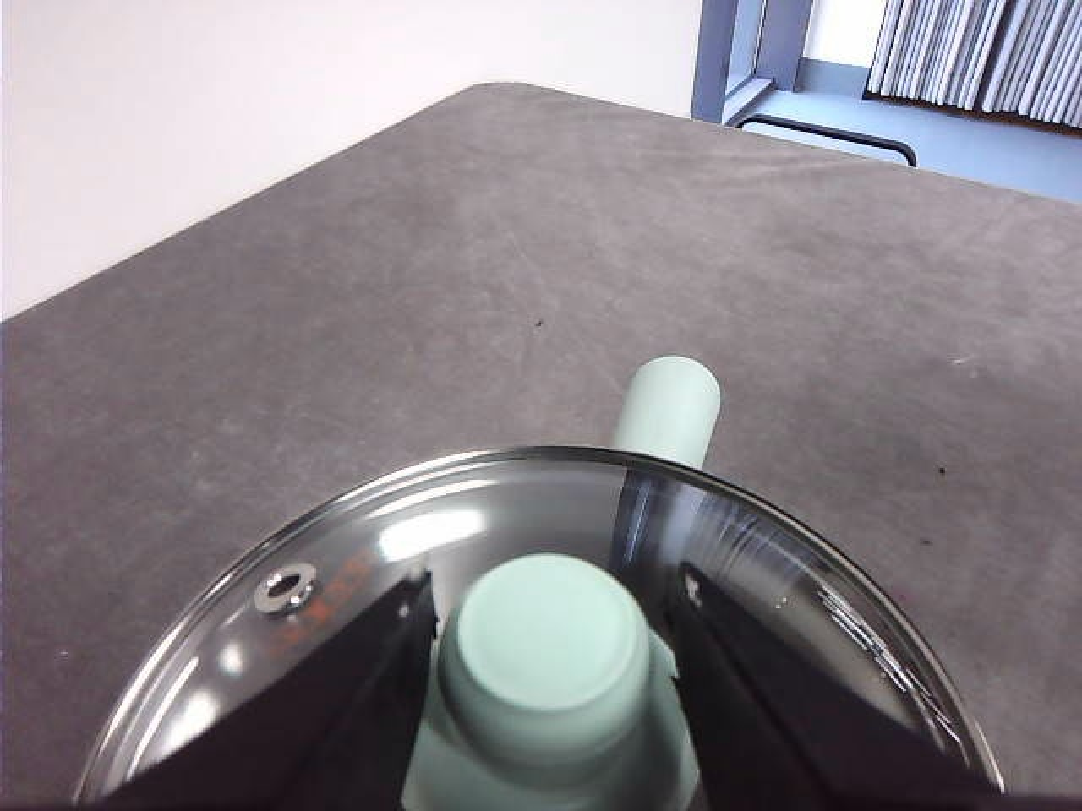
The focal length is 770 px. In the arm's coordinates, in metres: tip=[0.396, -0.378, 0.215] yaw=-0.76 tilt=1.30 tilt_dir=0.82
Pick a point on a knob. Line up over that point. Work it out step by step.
Knob: at (545, 651)
Spot straight below the gripper: (560, 590)
Error right in the image: about -0.001 m
Error up in the image: about -0.016 m
Image right, in the arm's axes = (cos(yaw), sin(yaw)) = (cos(-0.76), sin(-0.76)) = (0.725, -0.689)
Image up, in the arm's axes = (-sin(yaw), cos(yaw)) = (0.689, 0.725)
Move = error right * image right + error up * image up = -0.001 * (0.725, -0.689) + (-0.016) * (0.689, 0.725) = (-0.012, -0.011) m
Target = tip + move = (0.396, -0.378) + (-0.012, -0.011) = (0.384, -0.389) m
Length of the move = sqrt((-0.012)^2 + (-0.011)^2) = 0.016 m
Lined up before the move (within 0.02 m)? 0.016 < 0.02, so yes
